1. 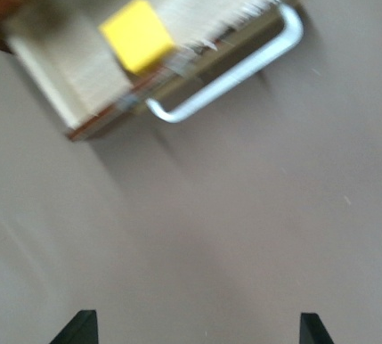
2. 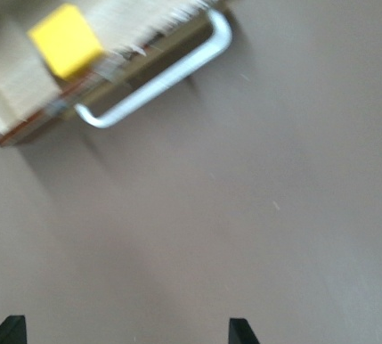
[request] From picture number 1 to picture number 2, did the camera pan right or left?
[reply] right
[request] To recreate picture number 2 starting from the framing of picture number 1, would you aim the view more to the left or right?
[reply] right
